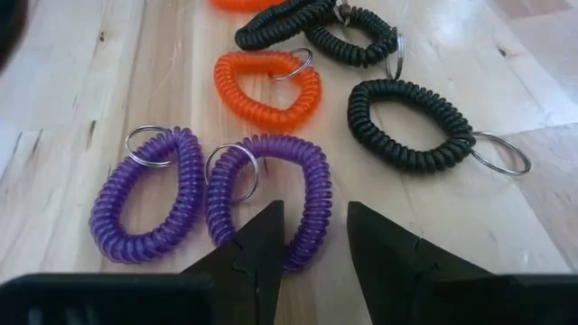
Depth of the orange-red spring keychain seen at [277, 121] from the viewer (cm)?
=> Depth: 13.6cm.
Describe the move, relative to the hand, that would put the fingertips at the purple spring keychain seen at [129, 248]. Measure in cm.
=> The fingertips need to go 7.1cm left, 1.2cm down and 0.4cm back.
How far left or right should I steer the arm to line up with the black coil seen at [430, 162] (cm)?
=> My estimate is 4.7cm right.
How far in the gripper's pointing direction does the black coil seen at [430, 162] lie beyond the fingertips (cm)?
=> 1.7cm in the pointing direction.
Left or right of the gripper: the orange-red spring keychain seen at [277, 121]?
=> The answer is left.
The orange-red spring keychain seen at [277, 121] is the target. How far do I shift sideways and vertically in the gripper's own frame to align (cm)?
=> Aligning the claw with the orange-red spring keychain seen at [277, 121] in the gripper's own frame takes 1.6cm left and 2.8cm up.
